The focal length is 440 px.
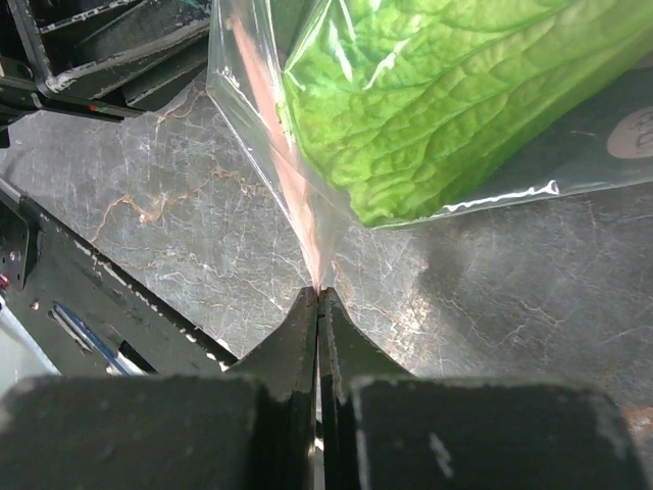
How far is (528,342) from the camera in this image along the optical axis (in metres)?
0.152

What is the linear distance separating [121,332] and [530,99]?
30.1 cm

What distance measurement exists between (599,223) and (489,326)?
0.050 metres

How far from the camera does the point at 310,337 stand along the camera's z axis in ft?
0.326

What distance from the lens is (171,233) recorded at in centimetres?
27.4

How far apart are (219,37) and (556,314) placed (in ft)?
0.548

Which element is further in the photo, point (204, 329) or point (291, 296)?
point (204, 329)

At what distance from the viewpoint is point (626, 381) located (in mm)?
135

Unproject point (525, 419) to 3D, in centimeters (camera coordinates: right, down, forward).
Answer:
(1.5, 1.3, 3.2)

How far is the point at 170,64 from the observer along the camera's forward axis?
0.648 feet

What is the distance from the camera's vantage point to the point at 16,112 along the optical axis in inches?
8.85

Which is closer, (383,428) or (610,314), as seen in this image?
(383,428)

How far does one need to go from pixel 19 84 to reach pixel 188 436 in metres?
0.202

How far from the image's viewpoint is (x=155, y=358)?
0.290 metres

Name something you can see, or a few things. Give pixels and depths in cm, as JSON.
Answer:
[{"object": "cabbage", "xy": [434, 92], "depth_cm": 11.4}]

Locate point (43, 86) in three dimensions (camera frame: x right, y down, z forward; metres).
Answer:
(-0.115, -0.065, 0.177)

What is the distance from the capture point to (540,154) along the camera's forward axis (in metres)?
0.148

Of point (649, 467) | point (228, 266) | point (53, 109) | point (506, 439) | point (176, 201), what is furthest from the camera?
point (176, 201)
